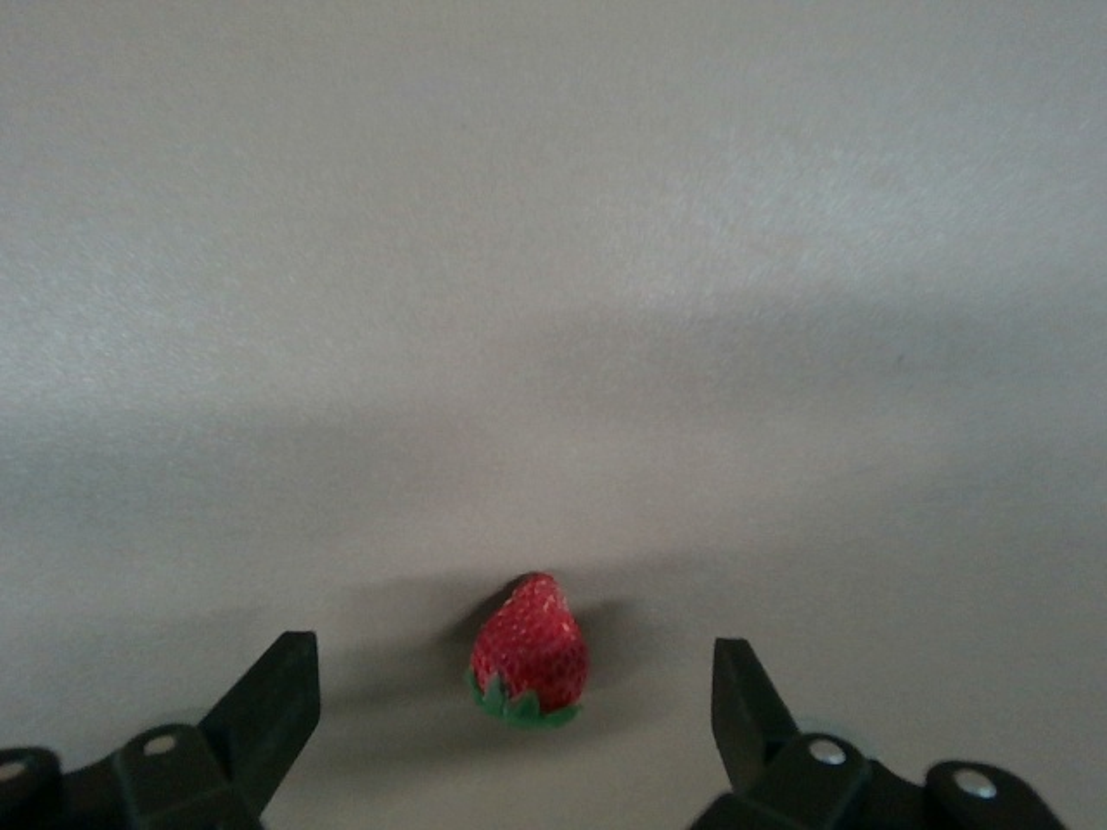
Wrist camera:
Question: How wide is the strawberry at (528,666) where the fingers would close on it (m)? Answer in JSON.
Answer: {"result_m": 0.028}

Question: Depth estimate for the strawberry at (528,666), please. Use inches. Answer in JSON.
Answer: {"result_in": 6.4}

